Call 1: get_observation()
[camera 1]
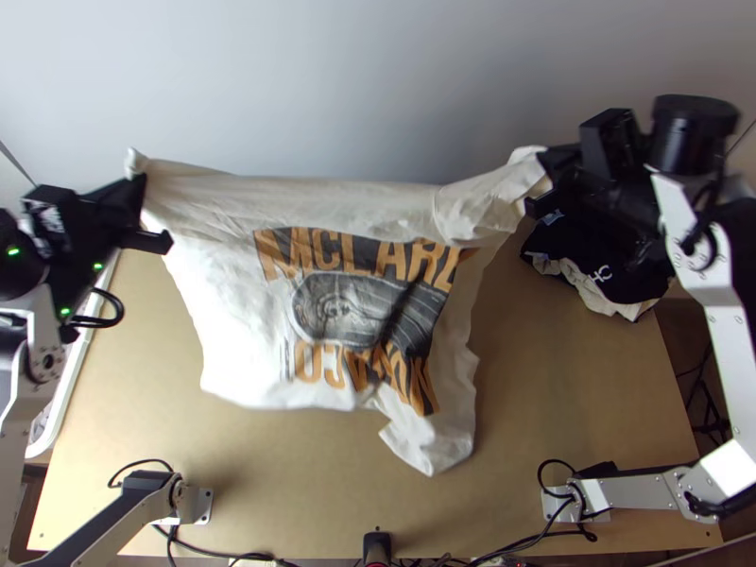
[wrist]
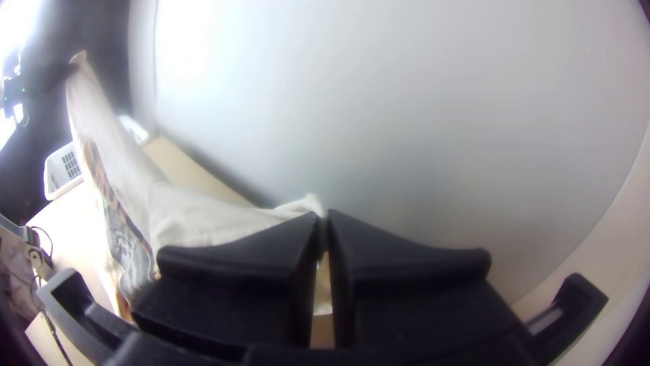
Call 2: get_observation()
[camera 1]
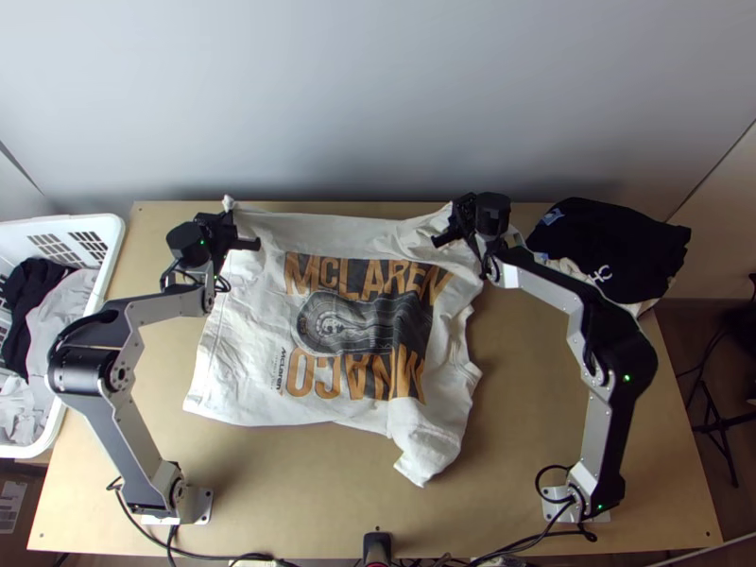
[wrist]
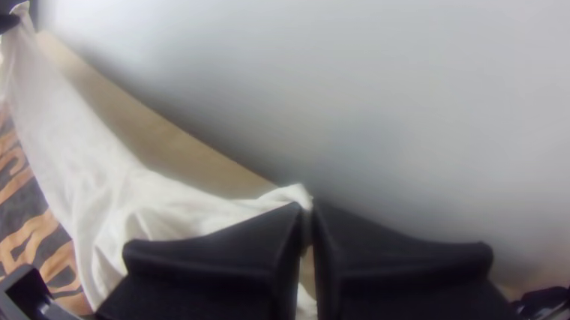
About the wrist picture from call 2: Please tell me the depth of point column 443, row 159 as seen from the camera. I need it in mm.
273
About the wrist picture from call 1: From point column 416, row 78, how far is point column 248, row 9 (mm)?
460
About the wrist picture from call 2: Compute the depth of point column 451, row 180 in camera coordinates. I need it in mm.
281
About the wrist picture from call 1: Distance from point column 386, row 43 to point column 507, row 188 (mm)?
411
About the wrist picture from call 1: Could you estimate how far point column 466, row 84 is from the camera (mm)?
369
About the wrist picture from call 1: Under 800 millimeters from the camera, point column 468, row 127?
Yes
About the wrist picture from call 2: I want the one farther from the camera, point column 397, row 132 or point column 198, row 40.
point column 198, row 40
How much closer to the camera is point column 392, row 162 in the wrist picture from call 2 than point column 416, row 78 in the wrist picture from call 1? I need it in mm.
105
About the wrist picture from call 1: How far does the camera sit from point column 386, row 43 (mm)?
407
